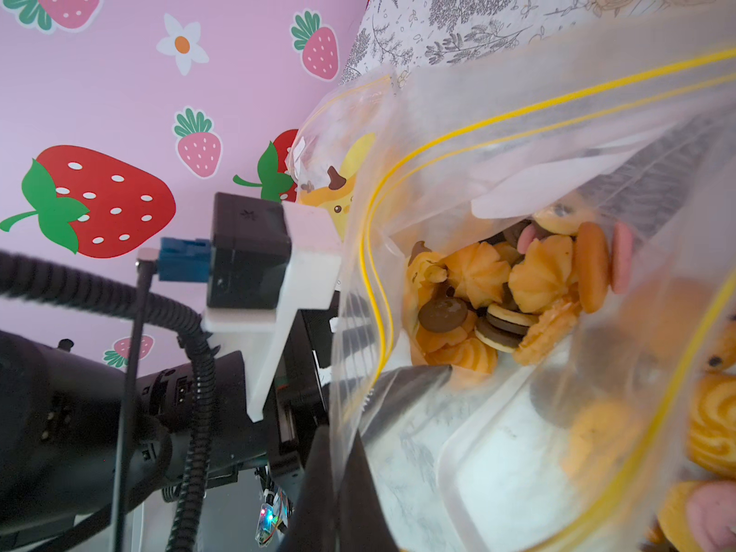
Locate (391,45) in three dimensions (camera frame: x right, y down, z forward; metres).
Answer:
(0.026, -0.261, 0.376)

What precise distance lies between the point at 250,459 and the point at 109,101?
0.489 metres

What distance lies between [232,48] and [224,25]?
0.026 metres

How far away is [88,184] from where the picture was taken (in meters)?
0.417

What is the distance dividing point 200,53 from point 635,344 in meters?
0.552

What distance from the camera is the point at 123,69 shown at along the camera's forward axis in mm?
376

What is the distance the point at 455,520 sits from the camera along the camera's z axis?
0.731ft

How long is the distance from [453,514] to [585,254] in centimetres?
18.1

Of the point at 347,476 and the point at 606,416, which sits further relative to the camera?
the point at 606,416

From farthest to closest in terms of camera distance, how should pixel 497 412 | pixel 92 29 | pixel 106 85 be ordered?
1. pixel 106 85
2. pixel 92 29
3. pixel 497 412

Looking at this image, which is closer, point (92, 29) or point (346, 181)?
point (346, 181)

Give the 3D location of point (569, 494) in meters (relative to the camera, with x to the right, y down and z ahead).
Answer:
(0.108, 0.111, 0.184)

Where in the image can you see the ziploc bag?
(521, 143)

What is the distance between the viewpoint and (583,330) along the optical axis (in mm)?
188

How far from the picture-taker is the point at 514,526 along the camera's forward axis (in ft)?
0.668

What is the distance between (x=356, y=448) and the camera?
8.3 centimetres

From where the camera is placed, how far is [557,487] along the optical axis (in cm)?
19.0

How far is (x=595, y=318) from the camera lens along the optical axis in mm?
185
